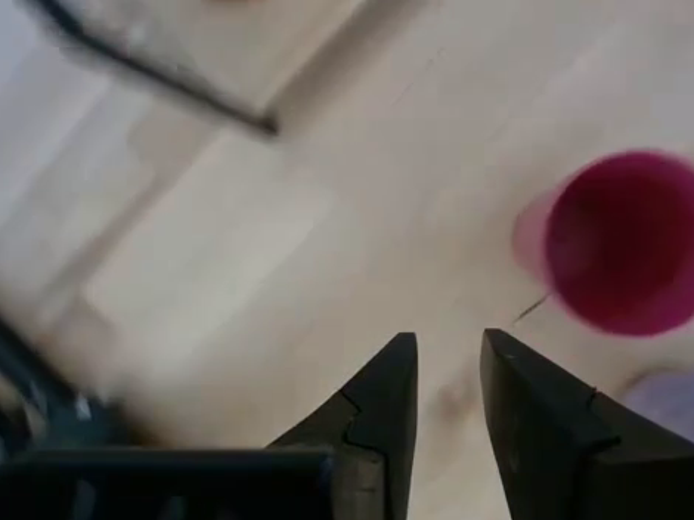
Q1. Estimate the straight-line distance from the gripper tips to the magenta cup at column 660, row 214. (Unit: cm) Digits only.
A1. 16.7

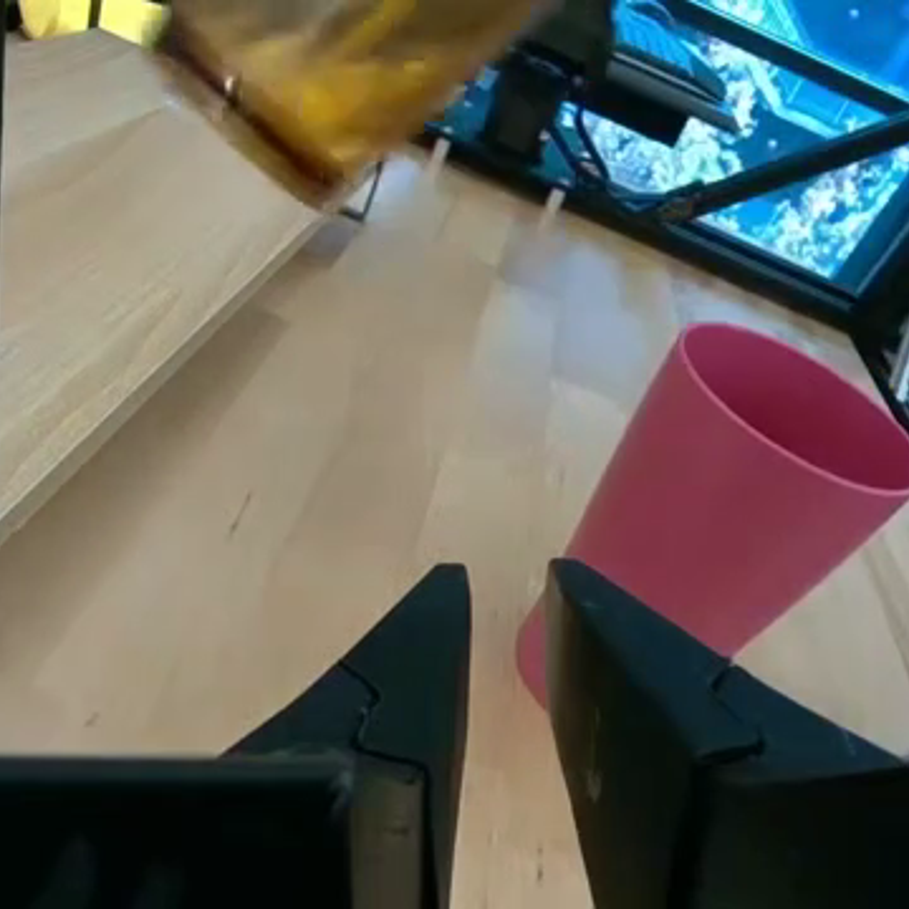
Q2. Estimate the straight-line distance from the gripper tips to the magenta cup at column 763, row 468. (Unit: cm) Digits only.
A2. 12.0

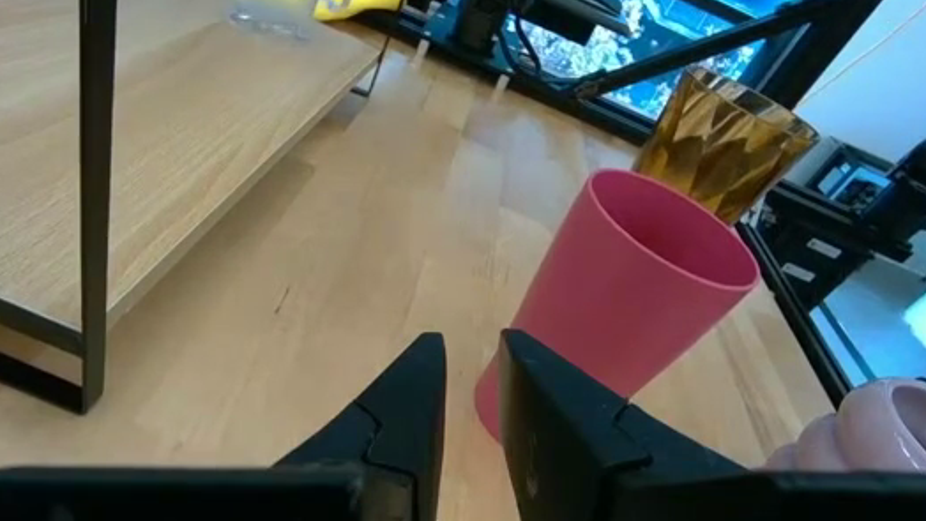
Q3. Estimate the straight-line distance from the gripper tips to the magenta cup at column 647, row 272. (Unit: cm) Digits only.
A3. 12.0

